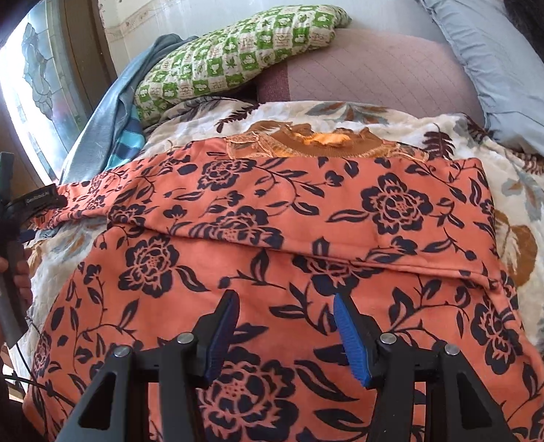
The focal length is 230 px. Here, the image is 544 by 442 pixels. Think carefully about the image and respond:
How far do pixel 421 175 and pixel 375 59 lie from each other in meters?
0.33

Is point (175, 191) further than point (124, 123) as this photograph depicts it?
No

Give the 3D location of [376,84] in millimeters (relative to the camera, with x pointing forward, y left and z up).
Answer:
(380, -215, 295)

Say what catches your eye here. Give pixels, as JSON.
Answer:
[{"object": "pale blue pillow", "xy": [501, 67]}]

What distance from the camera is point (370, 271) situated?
160 mm

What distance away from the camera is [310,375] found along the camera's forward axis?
11.1cm

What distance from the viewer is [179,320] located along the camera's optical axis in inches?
6.03

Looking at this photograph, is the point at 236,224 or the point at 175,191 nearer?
the point at 236,224

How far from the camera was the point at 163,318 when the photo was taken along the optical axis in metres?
0.15

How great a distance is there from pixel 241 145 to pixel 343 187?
0.550 ft

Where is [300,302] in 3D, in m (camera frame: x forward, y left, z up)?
(0.151, -0.020, -0.057)

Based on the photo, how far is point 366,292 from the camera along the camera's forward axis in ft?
0.48

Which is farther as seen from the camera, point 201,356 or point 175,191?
point 175,191

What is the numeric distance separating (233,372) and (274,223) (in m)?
0.13

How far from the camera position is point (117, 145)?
424 millimetres

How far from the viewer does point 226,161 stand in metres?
0.28

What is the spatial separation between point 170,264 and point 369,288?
17.2cm

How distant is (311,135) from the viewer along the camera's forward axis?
31.2cm
